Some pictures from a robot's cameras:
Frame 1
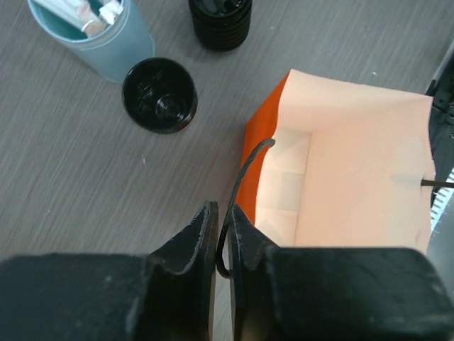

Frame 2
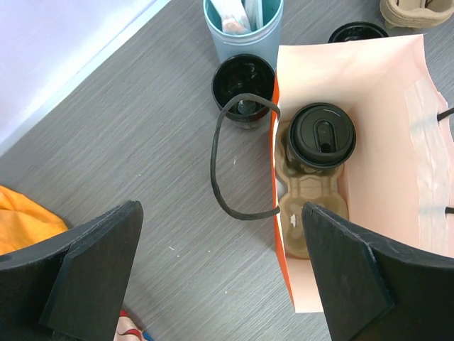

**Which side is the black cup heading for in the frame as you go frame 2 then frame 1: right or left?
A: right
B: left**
B

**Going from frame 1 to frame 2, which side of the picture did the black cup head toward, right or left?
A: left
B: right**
B

